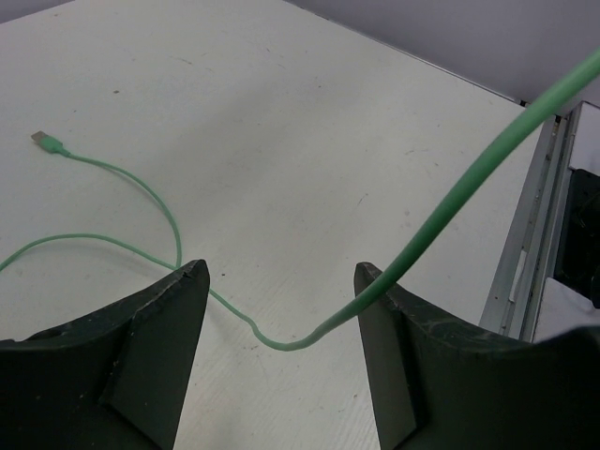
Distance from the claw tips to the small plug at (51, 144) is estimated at 0.353 m.
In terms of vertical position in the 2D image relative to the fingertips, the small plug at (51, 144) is further up.
